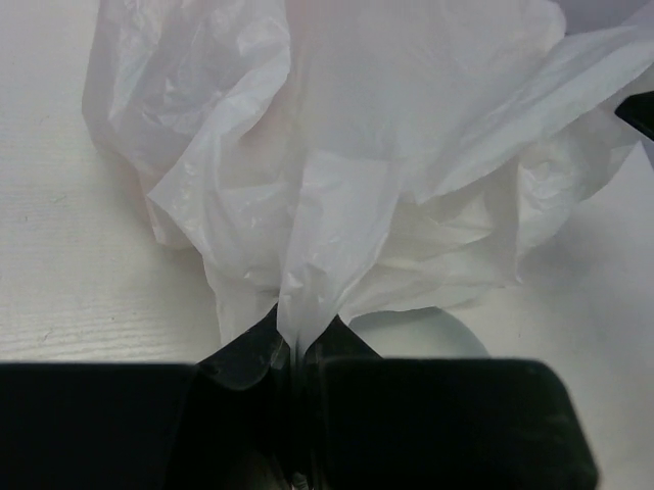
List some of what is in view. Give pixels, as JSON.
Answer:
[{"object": "film", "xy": [358, 153]}]

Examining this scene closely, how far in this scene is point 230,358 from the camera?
0.265 feet

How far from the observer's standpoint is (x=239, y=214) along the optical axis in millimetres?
149

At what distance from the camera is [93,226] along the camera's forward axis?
252mm

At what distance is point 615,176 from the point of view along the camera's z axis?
0.536 meters

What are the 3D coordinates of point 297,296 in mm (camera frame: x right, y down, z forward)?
(-6, 12, 104)

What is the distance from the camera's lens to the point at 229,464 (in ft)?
0.152

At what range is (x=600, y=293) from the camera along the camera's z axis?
1.440 feet

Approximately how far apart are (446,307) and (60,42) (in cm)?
35.7

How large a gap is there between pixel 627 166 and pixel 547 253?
0.261 m

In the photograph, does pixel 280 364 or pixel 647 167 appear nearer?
pixel 280 364

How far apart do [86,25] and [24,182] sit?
0.137 m

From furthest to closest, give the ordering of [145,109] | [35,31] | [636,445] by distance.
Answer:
[636,445]
[35,31]
[145,109]

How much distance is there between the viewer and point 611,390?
0.394 m

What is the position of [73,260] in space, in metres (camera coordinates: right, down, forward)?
(-0.152, 0.006, 0.241)

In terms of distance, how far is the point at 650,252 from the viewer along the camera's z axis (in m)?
0.509

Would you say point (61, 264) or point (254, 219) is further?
point (61, 264)

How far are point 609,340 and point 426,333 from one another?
9.87 inches
